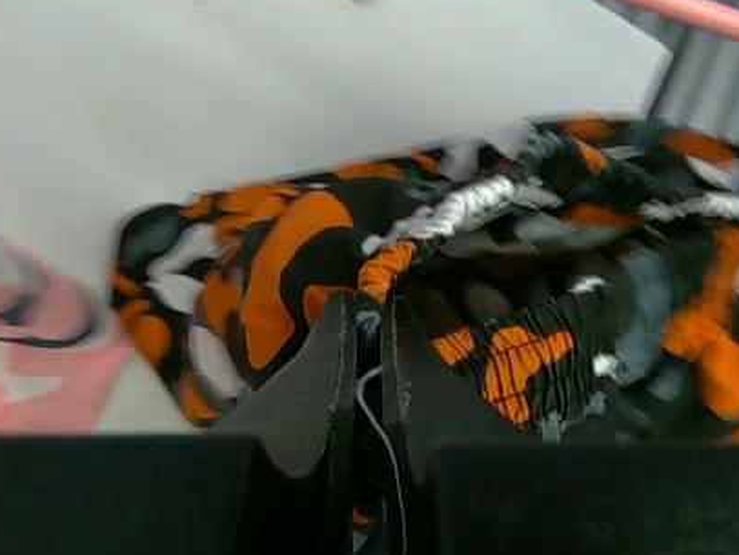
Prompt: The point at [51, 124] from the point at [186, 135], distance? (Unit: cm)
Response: 7.5 cm

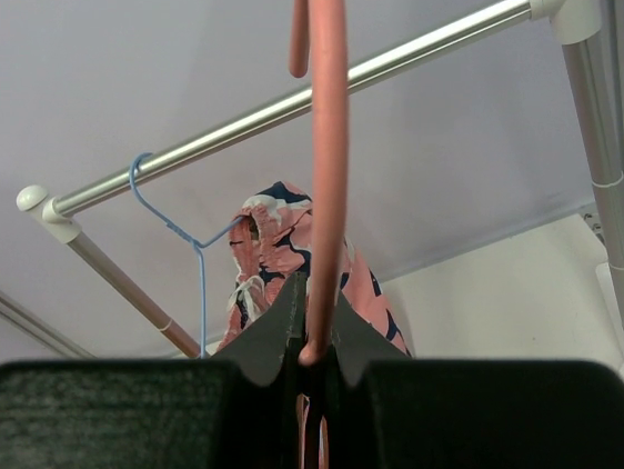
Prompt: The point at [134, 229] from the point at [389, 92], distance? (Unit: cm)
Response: 51.3 cm

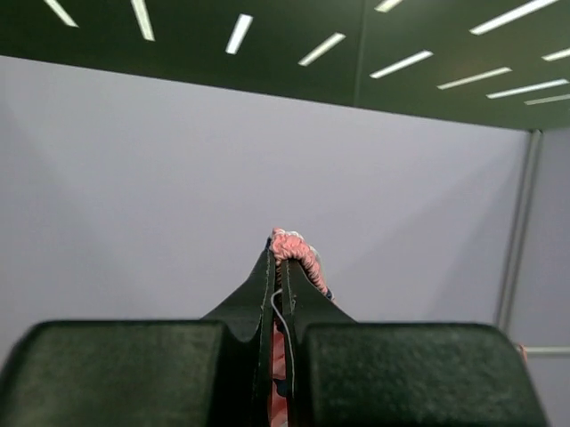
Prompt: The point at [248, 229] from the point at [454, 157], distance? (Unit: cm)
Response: 52.9 cm

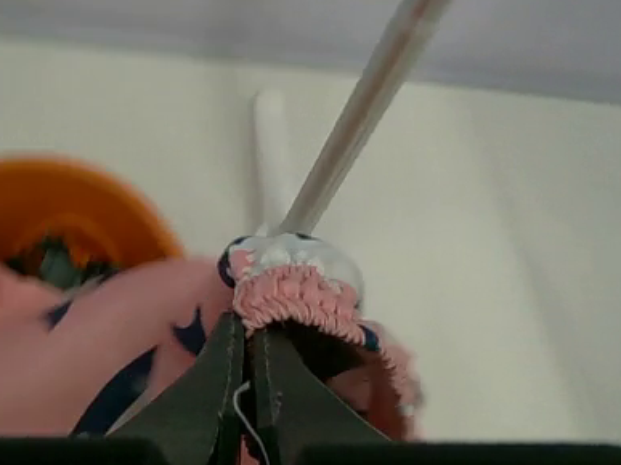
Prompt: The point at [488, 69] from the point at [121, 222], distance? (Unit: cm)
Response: 54.5 cm

